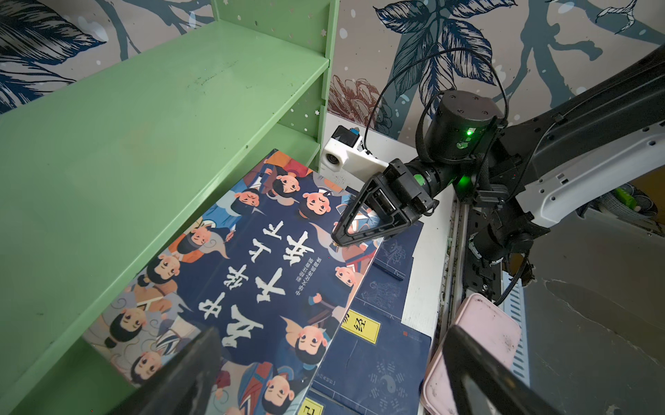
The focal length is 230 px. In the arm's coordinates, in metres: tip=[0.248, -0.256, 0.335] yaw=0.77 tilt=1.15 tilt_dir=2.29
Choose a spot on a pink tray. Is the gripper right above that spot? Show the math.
Pink tray: pixel (478, 323)
Going straight down, the gripper lands at: (313, 372)
Offset right in the image ≈ 0.286 m
Offset up in the image ≈ 0.077 m
Image right, in the arm's axes = (cos(yaw), sin(yaw)) = (cos(0.77), sin(0.77)) = (0.718, 0.696)
Image up, in the arm's axes = (-sin(yaw), cos(yaw)) = (-0.696, 0.718)
Move = offset right × image right + offset up × image up = 0.286 × (0.718, 0.696) + 0.077 × (-0.696, 0.718) = (0.152, 0.254) m
Goal = tip + move = (0.248, -0.256) + (0.152, 0.254) = (0.400, -0.002) m
Length of the move = √(0.152² + 0.254²) = 0.296 m
Lined up (within 0.02 m)? 0.296 ≥ 0.02, so no
